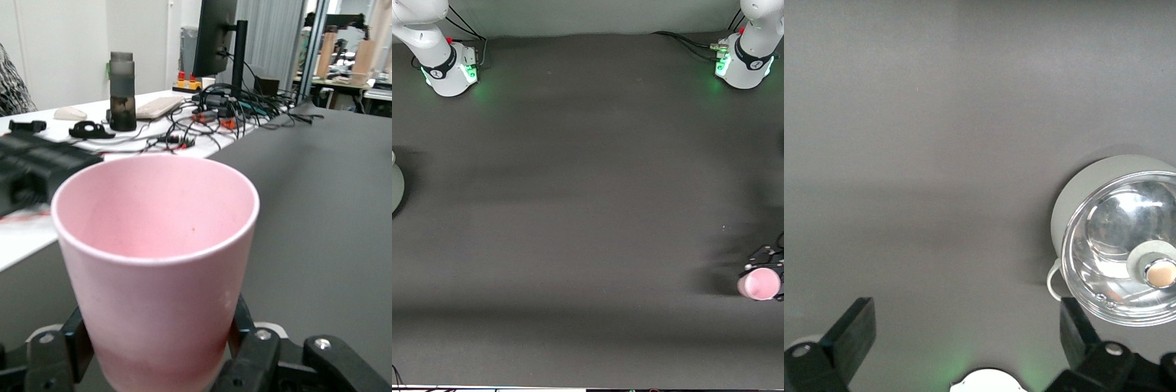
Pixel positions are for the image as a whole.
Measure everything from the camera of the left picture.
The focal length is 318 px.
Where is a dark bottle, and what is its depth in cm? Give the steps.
Position in the image: (122, 90)
Edge pixels: (122, 52), (122, 131)
Span in pixels = 131 - 52 = 79 px
True span ≈ 21.1 cm
Depth = focal length * true span / span in pixels = 318 * 21.1 / 79 = 84.9 cm
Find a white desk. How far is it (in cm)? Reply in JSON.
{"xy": [19, 237], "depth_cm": 41.7}
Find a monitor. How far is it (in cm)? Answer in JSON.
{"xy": [215, 36], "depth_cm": 105.4}
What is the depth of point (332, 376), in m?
0.092
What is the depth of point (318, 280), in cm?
36.4
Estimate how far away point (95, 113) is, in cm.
111.3
